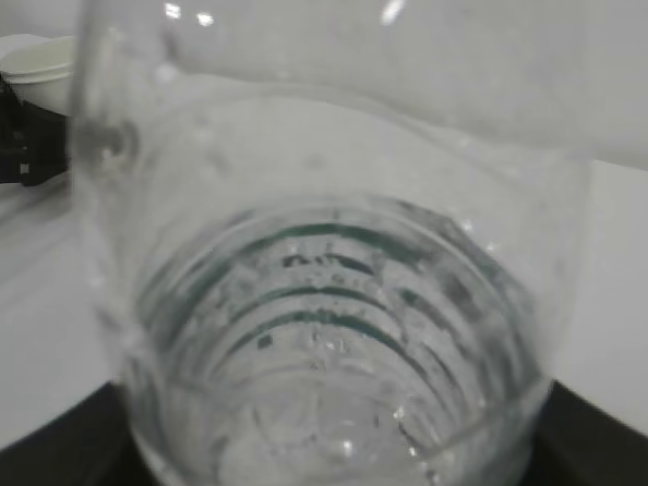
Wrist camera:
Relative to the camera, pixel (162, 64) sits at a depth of 385 mm.
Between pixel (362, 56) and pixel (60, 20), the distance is 510 mm.
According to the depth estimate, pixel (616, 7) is 330 mm from the camera.
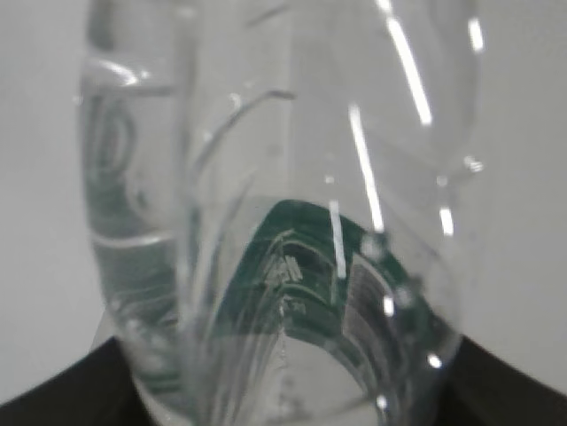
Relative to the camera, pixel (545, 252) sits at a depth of 350 mm.
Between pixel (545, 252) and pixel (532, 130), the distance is 98 mm.
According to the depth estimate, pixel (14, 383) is 375 mm from the camera.
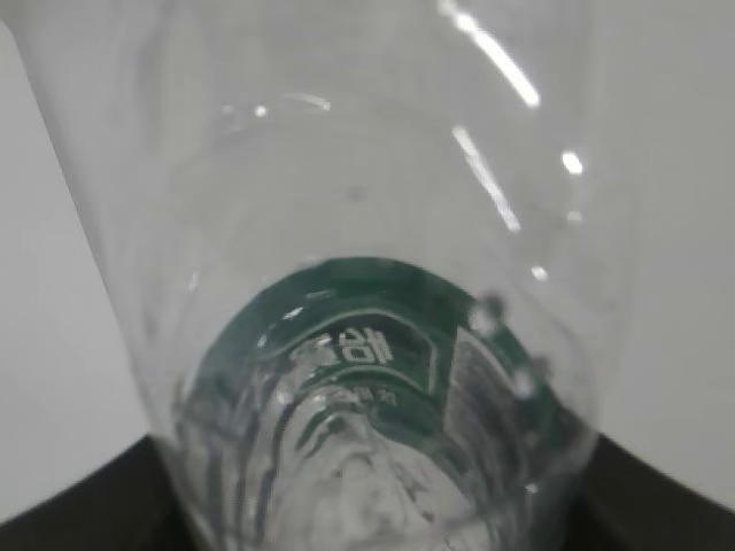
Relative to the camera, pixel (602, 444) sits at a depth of 82 mm.
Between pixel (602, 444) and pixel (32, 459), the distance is 420 mm.
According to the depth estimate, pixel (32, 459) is 389 mm from the camera.
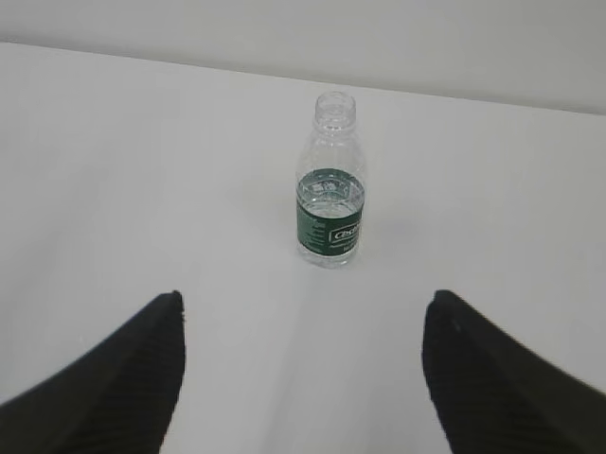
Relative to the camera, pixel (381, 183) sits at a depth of 511 mm.
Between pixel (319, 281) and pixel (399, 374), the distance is 107 mm.
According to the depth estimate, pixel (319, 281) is 431 mm from the camera.
